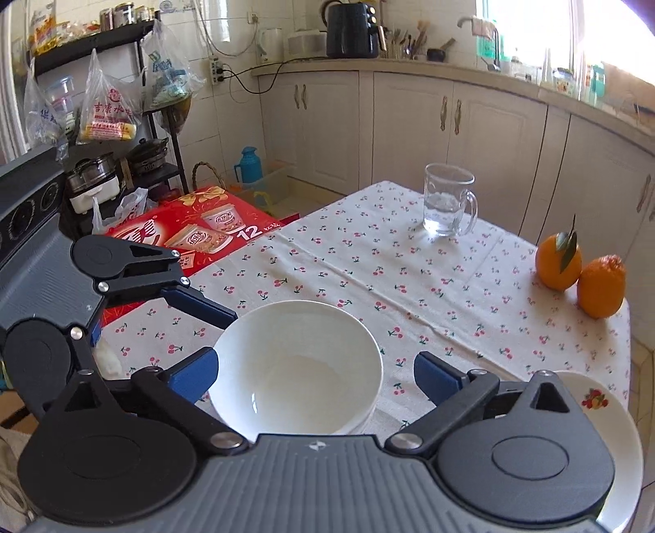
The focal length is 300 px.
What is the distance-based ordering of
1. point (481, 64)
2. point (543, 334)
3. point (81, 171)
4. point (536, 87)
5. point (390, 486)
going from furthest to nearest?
point (481, 64), point (81, 171), point (536, 87), point (543, 334), point (390, 486)

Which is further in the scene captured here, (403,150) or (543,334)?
(403,150)

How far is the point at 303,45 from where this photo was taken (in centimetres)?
129.2

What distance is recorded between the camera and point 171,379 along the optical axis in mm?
92

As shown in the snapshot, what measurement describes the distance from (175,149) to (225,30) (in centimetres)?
85.1

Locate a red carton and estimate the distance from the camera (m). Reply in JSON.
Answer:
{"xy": [192, 229], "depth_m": 0.551}

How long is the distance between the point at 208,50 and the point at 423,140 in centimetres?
125.5

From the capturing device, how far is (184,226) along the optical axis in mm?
566

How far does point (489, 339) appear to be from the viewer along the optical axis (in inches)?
11.69

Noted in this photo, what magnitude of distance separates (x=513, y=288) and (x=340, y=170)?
1328 mm

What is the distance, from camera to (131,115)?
2.961 ft

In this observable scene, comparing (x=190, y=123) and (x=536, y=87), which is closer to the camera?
(x=536, y=87)

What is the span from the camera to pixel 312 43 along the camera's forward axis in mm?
1283

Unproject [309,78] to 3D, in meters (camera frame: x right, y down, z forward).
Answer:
(-0.041, -1.046, 1.326)

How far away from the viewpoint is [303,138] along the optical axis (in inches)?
62.68

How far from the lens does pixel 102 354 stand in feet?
0.584

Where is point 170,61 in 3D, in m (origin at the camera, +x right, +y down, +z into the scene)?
(-0.574, -0.862, 0.859)

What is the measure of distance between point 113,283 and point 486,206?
124.0 cm
